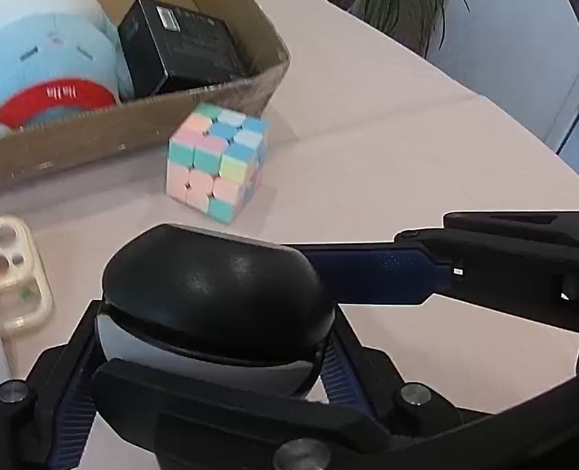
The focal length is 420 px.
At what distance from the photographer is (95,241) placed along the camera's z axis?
24.1 centimetres

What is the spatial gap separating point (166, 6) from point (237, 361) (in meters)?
0.318

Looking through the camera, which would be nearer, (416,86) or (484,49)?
(416,86)

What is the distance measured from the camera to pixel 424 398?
0.069 meters

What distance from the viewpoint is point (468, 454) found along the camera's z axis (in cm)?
4.0

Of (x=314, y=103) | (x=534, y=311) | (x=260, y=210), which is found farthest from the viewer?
(x=314, y=103)

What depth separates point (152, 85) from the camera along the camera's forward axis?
0.878 feet

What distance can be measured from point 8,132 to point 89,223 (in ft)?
0.260

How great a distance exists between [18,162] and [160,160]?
0.349ft

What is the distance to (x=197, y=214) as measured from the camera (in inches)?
10.85

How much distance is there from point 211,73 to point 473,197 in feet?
0.842

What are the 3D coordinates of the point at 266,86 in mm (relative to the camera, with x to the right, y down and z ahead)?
(-16, -113, 311)

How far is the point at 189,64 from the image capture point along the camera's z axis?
0.910 feet

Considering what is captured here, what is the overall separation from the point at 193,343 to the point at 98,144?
0.746 feet

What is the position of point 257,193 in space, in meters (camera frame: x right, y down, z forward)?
(-0.023, -0.030, 0.303)

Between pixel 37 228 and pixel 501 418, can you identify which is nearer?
pixel 501 418

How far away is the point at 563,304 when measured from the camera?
0.086 metres

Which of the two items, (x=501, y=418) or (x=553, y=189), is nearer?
(x=501, y=418)

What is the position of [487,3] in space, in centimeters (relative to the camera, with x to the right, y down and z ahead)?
(79.7, -83.1, 130.6)

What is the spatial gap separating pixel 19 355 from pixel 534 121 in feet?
5.755

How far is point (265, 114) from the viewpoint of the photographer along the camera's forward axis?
37.5 cm

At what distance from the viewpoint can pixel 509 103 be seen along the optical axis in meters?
1.467

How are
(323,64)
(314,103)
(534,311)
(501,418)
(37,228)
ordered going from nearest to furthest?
(501,418) < (534,311) < (37,228) < (314,103) < (323,64)
